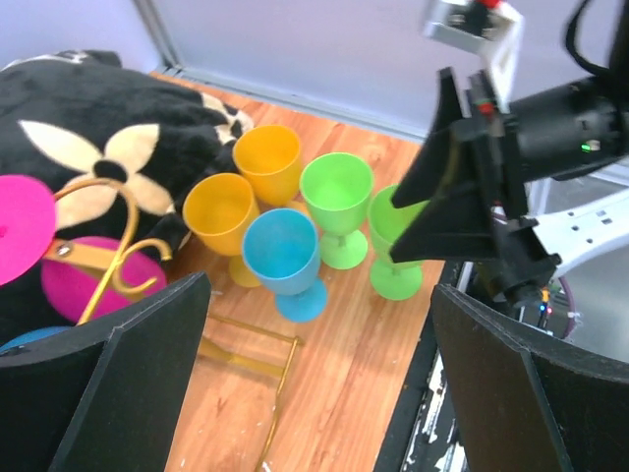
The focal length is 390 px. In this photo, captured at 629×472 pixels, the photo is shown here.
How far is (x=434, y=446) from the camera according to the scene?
1.473 feet

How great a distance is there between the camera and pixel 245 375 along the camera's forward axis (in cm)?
50.8

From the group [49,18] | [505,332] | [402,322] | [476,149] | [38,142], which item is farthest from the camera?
[49,18]

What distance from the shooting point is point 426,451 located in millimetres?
448

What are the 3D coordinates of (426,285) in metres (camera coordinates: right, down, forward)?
(0.150, 0.065, 0.545)

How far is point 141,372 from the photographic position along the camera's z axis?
9.6 cm

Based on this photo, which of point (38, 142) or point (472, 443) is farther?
point (38, 142)

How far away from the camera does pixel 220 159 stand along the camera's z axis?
51.8 centimetres

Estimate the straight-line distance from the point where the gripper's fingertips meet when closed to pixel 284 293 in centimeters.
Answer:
29.1

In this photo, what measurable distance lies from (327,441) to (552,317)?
0.34 m

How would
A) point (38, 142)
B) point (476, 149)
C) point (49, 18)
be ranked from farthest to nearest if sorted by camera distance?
point (49, 18) > point (38, 142) > point (476, 149)

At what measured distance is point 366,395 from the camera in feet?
1.58

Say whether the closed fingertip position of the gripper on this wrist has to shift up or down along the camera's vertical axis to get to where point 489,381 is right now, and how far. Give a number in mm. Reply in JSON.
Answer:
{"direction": "down", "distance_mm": 17}

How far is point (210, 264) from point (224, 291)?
53mm

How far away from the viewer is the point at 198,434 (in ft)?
1.57

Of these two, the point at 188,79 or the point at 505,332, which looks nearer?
the point at 505,332

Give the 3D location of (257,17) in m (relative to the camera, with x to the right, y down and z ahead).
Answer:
(-0.113, -0.401, 0.686)

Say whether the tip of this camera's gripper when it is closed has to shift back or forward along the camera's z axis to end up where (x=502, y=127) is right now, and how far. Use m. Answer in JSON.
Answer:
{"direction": "forward", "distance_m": 0.065}

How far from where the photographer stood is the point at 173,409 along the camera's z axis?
0.12m

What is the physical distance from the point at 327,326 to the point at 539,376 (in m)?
0.46

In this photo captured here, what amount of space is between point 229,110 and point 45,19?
0.35 m

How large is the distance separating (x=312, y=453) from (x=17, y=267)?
0.37 metres

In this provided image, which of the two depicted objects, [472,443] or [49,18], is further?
[49,18]

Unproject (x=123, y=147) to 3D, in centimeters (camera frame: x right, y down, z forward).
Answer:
(-23.1, -10.9, 44.7)

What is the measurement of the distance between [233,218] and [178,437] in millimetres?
284

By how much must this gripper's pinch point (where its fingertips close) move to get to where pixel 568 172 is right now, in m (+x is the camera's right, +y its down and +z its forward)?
(0.159, -0.061, 0.093)

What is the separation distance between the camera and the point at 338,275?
1.848ft
